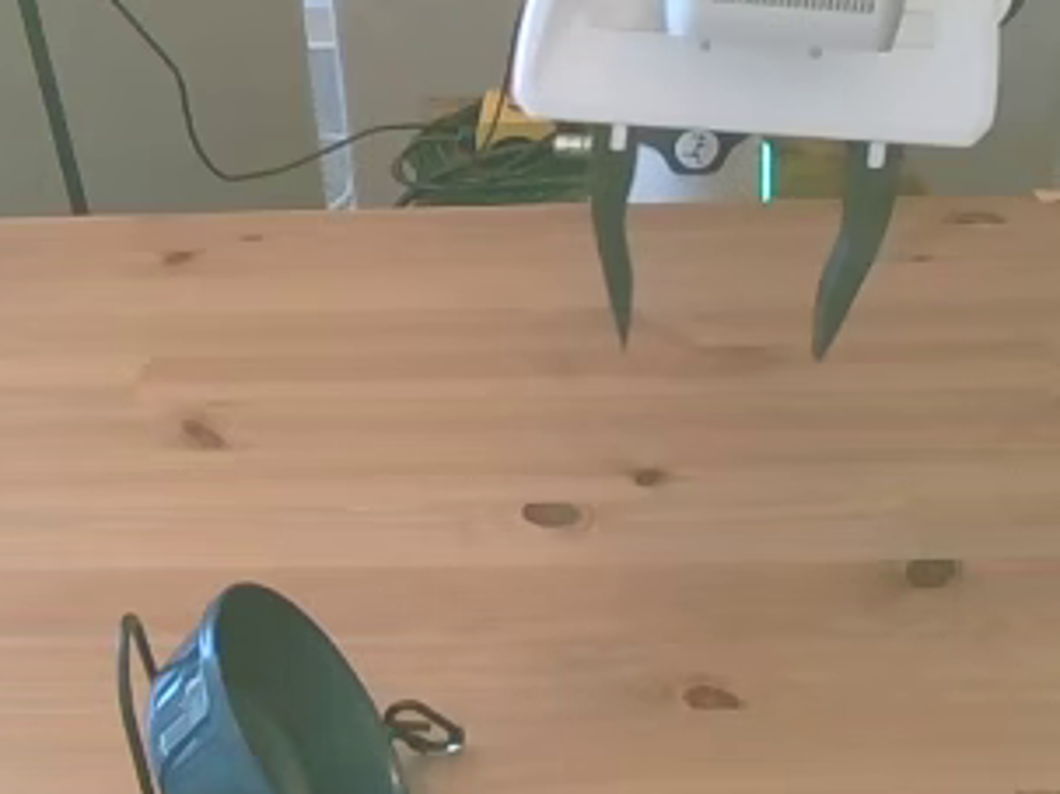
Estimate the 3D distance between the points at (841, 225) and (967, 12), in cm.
9.9
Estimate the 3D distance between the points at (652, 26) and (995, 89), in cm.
14.1
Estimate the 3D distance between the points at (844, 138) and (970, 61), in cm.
5.7
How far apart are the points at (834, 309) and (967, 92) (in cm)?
10.5
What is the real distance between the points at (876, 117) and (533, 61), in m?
0.14
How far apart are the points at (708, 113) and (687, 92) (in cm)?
1.2
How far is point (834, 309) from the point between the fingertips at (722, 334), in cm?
5.0
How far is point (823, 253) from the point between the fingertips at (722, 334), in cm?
5.6
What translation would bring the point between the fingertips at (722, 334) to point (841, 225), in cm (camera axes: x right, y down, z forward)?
4.6, -4.6, -2.8
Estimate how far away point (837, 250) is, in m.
0.58
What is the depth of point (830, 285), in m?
0.59
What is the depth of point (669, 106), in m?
0.56
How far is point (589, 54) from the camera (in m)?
0.56
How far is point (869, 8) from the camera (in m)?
0.55
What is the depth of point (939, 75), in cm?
55.5
